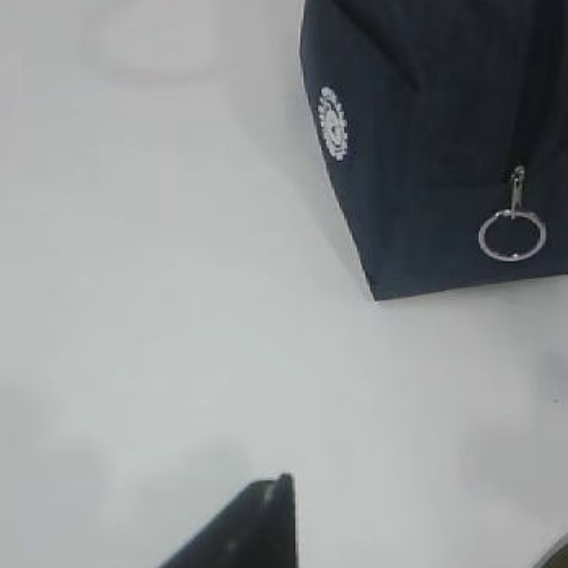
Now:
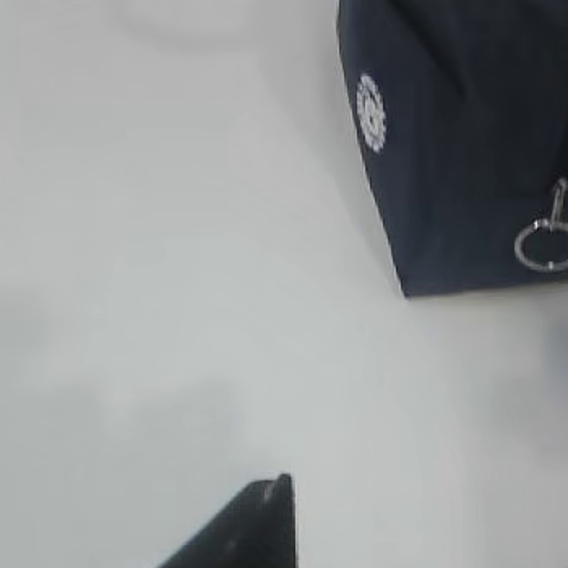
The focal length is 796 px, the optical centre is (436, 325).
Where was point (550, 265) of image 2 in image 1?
[515, 256]
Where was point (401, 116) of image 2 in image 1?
[361, 120]
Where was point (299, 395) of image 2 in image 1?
[274, 399]
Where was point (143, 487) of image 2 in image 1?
[118, 495]
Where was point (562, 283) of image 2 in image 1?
[529, 279]
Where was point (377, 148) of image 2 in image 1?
[340, 156]
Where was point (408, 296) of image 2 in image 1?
[378, 299]
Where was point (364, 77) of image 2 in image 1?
[324, 89]
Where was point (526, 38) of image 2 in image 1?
[472, 27]
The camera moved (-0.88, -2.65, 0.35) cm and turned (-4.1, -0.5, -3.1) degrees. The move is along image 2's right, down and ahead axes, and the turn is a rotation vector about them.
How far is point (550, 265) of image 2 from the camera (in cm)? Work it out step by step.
In image 1: (515, 256)
Lens distortion: small
Without the rotation = (515, 256) rotated by (4.1, 0.5, 3.1) degrees = (528, 203)
Parallax in y = 203 - 265 = -62 px
Pixels from centre = 203 - 325 = -122 px
Depth = (focal length * move down - pixels from centre * move ahead) / parallax = (796 * (-2.65) - (-122) * 0.35) / (-62) = (-2109.4 - (-42.7)) / (-62) = -2066.7 / (-62) = 33.3 cm
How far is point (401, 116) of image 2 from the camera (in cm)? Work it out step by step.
In image 1: (361, 120)
Lens distortion: small
Without the rotation = (361, 120) rotated by (4.1, 0.5, 3.1) degrees = (379, 55)
Parallax in y = 55 - 116 = -61 px
Pixels from centre = 55 - 325 = -270 px
Depth = (focal length * move down - pixels from centre * move ahead) / parallax = (796 * (-2.65) - (-270) * 0.35) / (-61) = (-2109.4 - (-94.5)) / (-61) = -2014.9 / (-61) = 33.0 cm
